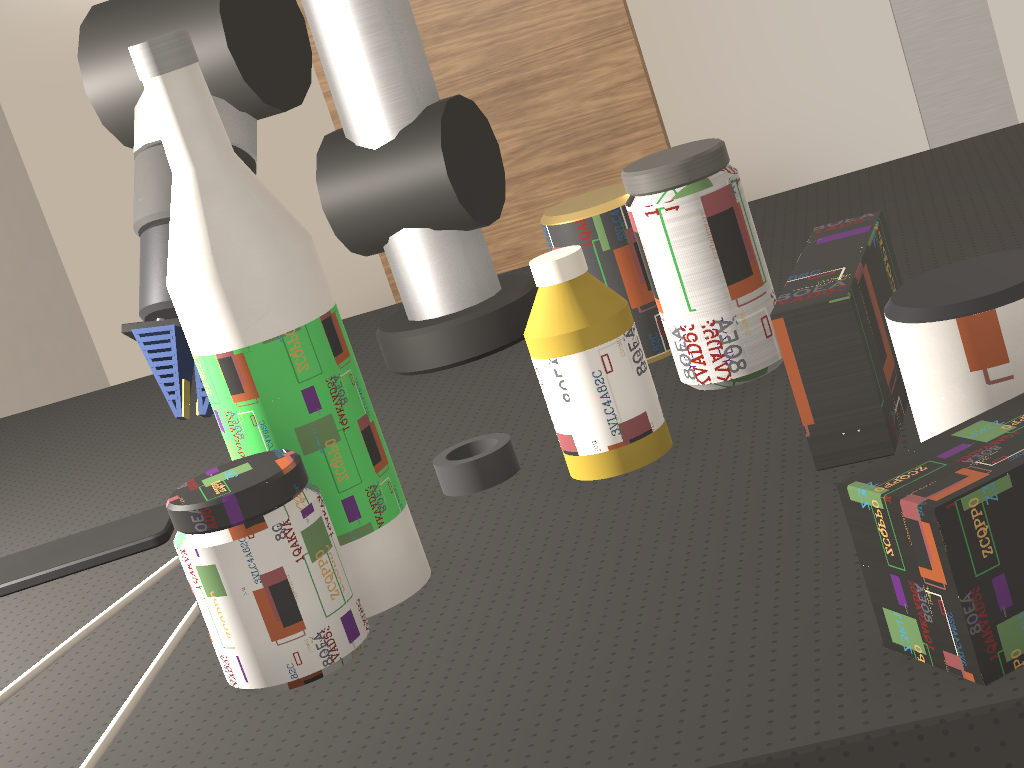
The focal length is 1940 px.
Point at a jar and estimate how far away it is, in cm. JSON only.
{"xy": [267, 572], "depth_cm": 89.1}
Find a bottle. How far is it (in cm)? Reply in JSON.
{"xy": [273, 330], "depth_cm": 93.7}
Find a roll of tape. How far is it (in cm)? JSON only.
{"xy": [476, 464], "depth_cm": 111.4}
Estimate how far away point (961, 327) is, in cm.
76.1
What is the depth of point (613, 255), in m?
1.25
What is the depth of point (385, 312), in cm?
173.7
